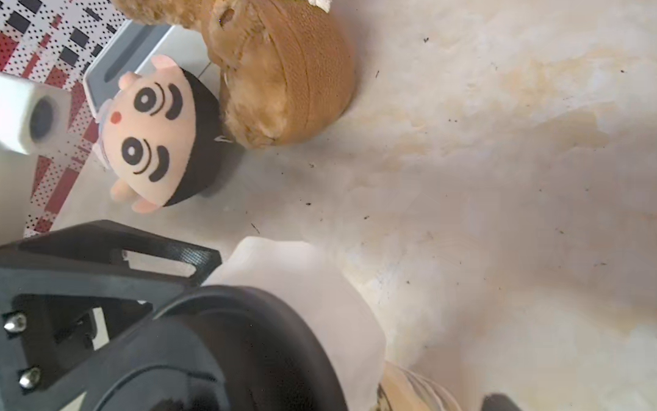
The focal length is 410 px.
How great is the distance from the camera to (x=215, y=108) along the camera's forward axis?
0.396 m

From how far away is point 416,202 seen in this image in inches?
11.86

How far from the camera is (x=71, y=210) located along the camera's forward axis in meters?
0.573

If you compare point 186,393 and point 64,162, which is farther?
point 64,162

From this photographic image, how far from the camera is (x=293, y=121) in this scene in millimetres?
328

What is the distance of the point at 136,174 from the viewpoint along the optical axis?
370mm

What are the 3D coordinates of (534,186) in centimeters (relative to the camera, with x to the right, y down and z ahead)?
(13.2, -1.1, 26.3)

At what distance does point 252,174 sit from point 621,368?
0.314 meters

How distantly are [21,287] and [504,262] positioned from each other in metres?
0.249

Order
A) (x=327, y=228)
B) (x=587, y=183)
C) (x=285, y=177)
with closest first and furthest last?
1. (x=587, y=183)
2. (x=327, y=228)
3. (x=285, y=177)

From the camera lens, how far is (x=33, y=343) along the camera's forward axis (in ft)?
0.542

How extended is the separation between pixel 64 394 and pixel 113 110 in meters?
0.276

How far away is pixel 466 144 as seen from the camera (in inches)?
11.73

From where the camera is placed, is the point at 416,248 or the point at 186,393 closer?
the point at 186,393

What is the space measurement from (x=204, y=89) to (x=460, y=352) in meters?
0.309

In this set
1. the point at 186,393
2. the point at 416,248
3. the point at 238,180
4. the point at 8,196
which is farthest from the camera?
the point at 238,180

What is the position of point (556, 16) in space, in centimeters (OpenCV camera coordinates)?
(16.7, -12.9, 30.0)

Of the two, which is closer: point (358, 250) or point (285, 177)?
point (358, 250)

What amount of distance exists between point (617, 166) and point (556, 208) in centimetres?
4.0

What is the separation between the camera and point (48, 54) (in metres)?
0.586

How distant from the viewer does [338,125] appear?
1.208ft

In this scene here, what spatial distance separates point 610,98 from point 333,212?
20.2 centimetres

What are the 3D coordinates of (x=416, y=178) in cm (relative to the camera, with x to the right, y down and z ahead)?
(6.7, -1.9, 30.9)
